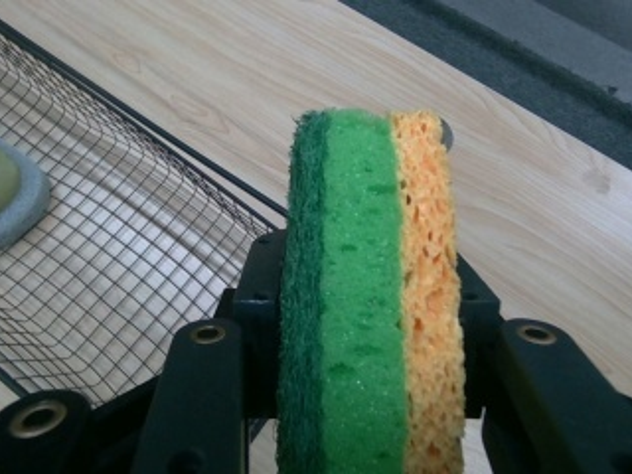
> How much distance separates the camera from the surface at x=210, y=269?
309 millimetres.
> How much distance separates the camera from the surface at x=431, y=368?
63 millimetres.
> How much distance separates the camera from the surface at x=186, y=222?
321 millimetres.
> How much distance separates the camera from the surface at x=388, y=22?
1284 millimetres.
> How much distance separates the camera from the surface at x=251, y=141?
353 millimetres.
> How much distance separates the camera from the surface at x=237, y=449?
49 millimetres.
